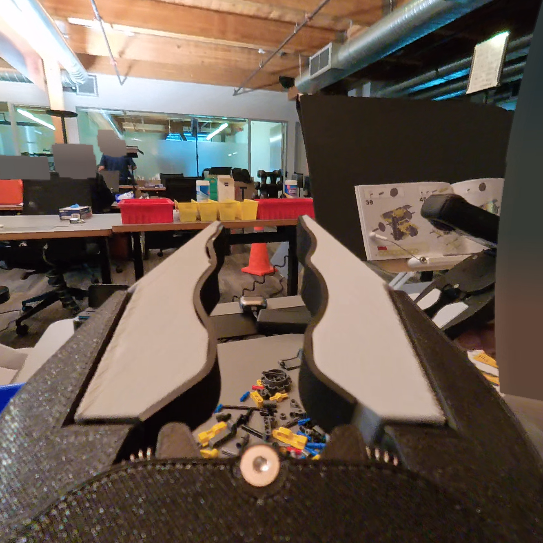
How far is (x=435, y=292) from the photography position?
359mm

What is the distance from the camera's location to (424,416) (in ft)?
0.214

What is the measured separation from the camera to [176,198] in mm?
3766

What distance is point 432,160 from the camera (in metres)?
0.577

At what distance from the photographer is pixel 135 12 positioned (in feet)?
14.520

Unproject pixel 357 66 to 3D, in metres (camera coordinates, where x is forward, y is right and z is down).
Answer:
(4.763, 1.277, -3.061)

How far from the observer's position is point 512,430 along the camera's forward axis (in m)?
0.064

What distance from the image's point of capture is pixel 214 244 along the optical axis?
116 mm

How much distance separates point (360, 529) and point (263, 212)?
1855mm

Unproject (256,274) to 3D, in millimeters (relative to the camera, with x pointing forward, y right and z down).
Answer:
(3508, -162, 12)

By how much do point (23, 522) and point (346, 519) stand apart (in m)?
0.047

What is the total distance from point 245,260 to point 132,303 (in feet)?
13.364

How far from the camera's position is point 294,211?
192.4 cm

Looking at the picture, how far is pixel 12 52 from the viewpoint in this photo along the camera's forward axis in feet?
13.573

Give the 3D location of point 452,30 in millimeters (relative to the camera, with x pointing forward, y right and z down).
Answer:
(4559, 2565, -3438)

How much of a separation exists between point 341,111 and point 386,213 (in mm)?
190

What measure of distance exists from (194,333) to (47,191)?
2.886 metres
